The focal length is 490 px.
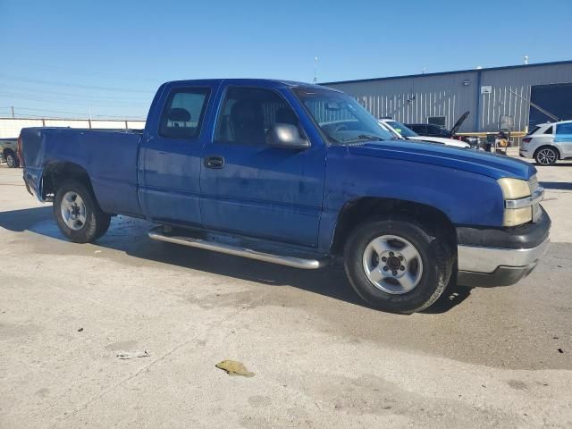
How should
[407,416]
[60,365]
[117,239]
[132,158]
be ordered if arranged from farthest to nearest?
[117,239]
[132,158]
[60,365]
[407,416]

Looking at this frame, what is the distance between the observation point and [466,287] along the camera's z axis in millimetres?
4688

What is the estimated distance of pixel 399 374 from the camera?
3123 mm

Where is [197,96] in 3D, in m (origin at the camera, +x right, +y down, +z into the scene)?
(-0.93, -1.23, 5.10)

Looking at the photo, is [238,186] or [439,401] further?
[238,186]

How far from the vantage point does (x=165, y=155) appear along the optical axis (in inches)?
201

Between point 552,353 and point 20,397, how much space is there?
3.44 meters

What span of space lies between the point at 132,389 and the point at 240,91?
297 cm

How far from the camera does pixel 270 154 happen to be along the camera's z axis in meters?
4.41

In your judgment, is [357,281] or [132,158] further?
[132,158]

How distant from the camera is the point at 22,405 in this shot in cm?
278

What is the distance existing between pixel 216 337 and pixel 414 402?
1520 millimetres

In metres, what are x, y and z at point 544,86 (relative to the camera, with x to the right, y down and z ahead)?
(15.77, -7.82, 29.78)

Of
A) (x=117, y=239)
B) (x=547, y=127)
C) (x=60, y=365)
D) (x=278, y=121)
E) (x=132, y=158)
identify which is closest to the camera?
(x=60, y=365)

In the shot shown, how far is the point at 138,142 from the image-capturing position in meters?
5.34

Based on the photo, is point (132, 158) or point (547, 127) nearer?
point (132, 158)

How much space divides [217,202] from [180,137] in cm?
87

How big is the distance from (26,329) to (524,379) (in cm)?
360

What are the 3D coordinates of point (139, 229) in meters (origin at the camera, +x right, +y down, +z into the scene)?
(-2.21, 0.22, 7.39)

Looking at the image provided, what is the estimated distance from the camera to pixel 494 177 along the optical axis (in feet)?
11.7

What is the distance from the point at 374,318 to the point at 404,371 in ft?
2.85

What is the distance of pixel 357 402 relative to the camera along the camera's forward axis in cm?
281

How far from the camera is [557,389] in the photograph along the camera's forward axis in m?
2.92
